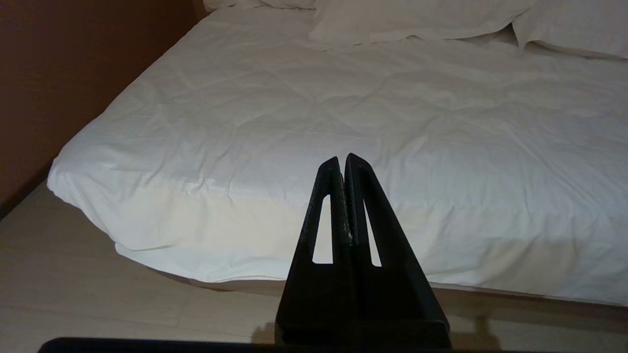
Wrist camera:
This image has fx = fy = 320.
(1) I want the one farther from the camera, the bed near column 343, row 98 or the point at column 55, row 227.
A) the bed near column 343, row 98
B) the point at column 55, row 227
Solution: B
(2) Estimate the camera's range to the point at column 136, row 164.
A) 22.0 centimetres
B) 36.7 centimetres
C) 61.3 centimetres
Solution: C
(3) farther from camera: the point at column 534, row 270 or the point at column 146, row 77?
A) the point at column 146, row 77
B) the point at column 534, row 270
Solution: A
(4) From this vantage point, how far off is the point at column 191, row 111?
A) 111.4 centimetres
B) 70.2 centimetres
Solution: B
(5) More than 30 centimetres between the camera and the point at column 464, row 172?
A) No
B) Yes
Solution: B
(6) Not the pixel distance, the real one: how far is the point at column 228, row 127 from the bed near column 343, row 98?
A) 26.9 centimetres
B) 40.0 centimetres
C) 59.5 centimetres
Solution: A
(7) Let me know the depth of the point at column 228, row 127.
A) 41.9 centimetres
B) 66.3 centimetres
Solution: B
